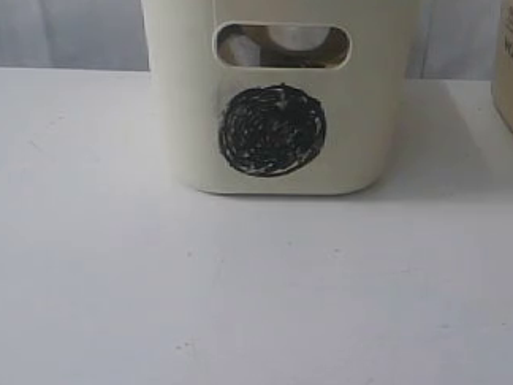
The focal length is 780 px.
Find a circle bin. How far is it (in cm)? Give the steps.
Location: (249, 130)
Opposite edges: (149, 56), (407, 56)
Apparent size = 407 - 149 = 258 px
Physical size: about 15.6 cm
Depth = focal length * physical size / apparent size = 780 * 15.6 / 258 = 47.2 cm
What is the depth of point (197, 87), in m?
0.47
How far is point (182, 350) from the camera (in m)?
0.39
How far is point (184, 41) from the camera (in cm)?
44.9
